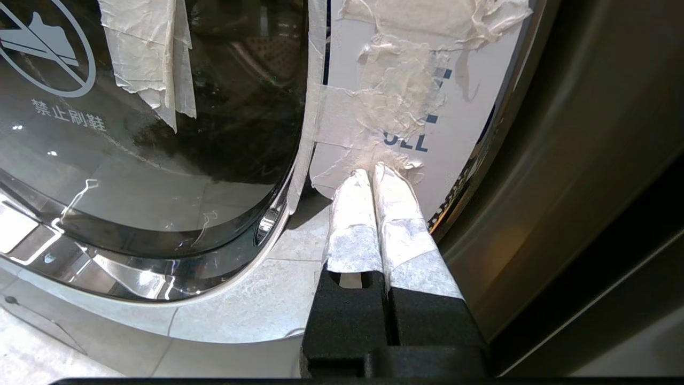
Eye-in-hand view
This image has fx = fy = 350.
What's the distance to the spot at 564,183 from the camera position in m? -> 0.167 m
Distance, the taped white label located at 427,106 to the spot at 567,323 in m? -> 0.163 m
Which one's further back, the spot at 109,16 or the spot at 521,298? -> the spot at 521,298
